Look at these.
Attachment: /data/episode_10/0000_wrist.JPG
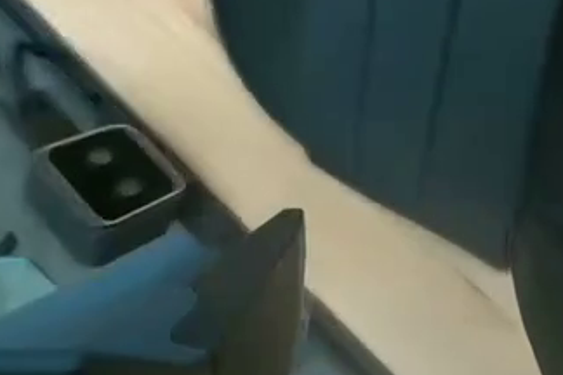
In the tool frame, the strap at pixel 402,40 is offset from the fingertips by 0.1 cm to the left, 2.8 cm up and 4.1 cm forward.
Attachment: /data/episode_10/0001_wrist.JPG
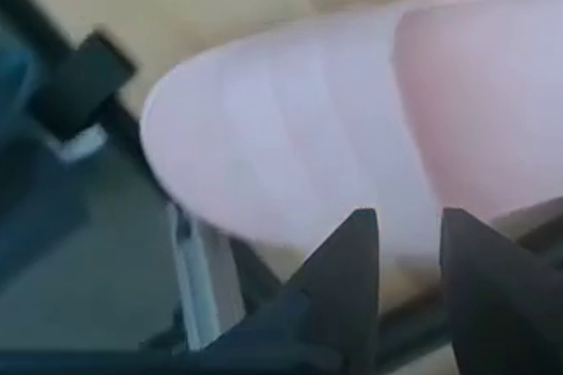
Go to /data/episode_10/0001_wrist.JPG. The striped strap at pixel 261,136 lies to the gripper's left.
